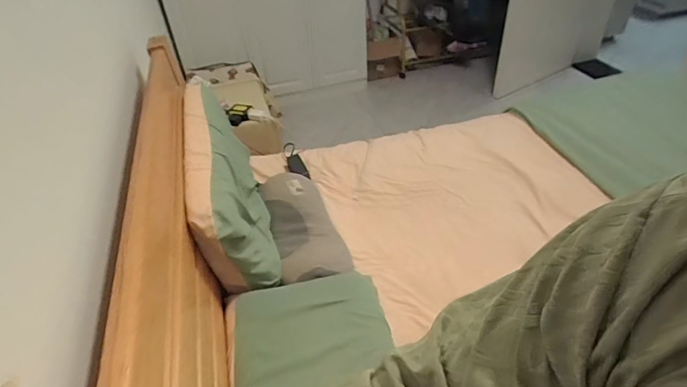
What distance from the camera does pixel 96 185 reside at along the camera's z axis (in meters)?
0.98

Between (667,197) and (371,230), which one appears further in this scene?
(371,230)

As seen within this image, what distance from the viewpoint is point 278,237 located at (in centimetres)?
124.6

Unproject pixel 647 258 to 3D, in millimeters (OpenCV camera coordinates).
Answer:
(156, 34, 220)

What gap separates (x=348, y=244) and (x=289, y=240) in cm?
17.9

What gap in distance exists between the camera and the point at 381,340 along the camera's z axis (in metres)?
0.98

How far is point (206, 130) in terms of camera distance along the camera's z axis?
3.671 feet

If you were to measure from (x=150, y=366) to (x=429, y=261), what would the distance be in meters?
0.86

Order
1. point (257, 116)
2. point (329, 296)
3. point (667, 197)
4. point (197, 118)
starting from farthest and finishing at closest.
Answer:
point (257, 116) → point (197, 118) → point (329, 296) → point (667, 197)

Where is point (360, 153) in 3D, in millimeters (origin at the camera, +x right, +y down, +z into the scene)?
(66, -155, 1666)

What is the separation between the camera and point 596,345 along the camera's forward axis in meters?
0.23

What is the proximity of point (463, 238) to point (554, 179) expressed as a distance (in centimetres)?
45.6

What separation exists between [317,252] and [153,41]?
826 mm

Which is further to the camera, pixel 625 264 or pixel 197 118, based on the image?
pixel 197 118

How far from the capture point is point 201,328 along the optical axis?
0.82 metres

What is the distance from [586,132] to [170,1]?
2273 millimetres

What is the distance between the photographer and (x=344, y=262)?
1.21 metres

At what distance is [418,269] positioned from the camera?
1.24 metres

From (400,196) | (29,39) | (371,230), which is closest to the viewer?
(29,39)

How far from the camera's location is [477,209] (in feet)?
4.57

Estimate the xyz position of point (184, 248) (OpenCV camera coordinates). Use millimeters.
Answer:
(-323, 112, 868)

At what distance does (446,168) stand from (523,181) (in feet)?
0.88
